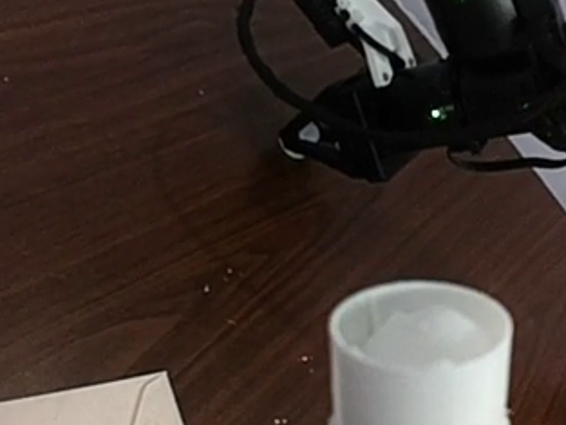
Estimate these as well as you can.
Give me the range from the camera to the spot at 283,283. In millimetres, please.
403 mm

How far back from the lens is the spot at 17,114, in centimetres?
36.5 cm

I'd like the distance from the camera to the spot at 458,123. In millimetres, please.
356 mm

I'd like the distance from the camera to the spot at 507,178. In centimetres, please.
62.1 cm

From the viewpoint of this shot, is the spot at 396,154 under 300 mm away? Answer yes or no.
no

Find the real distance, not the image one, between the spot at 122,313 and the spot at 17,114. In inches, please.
5.7 in

